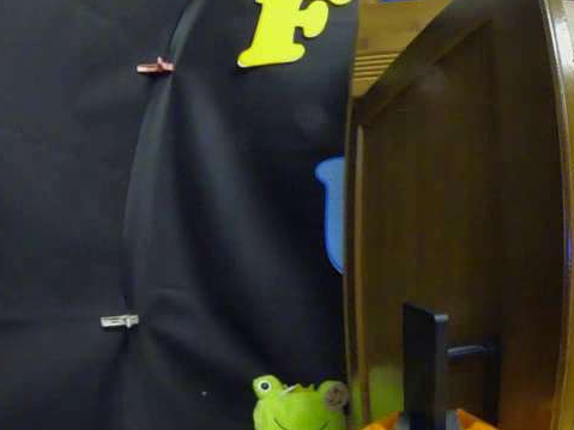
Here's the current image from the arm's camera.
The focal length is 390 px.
The range from the camera to the spot at (x=134, y=393) is 88 cm.
The distance from the camera to the spot at (x=291, y=331) is 91 cm.
Of the spot at (x=542, y=177) and the spot at (x=161, y=234), the one nearer the lens is the spot at (x=542, y=177).
Looking at the spot at (x=460, y=268) and the spot at (x=209, y=286), the camera sits closer to the spot at (x=460, y=268).
The spot at (x=175, y=97) appears at a camera distance of 103 cm.
